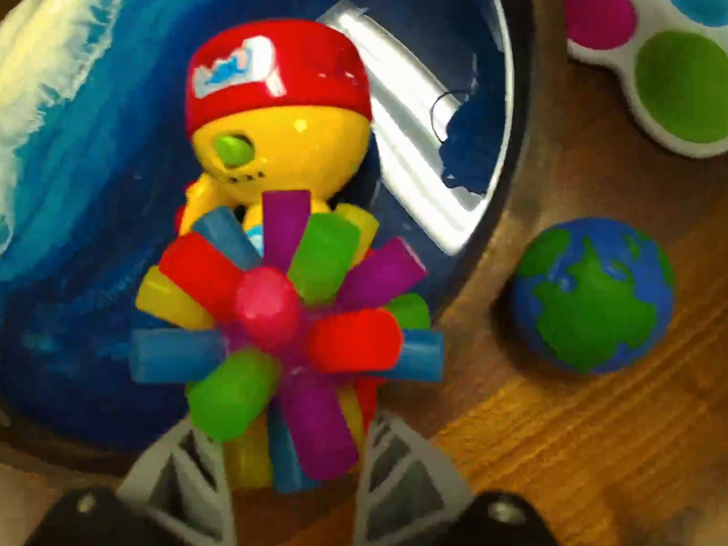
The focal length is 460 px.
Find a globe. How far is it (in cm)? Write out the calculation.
Position in the image: (592, 287)
Endpoints: (519, 263), (666, 326)
Apparent size = √((666 - 519)² + (326 - 263)²) = 160 px
Physical size ≈ 5.8 cm
Distance from the camera = focal length × physical size / apparent size = 460 × 5.8 / 160 = 16.7 cm
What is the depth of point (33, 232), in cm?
26.7
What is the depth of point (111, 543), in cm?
6.9
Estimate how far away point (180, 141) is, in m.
0.249
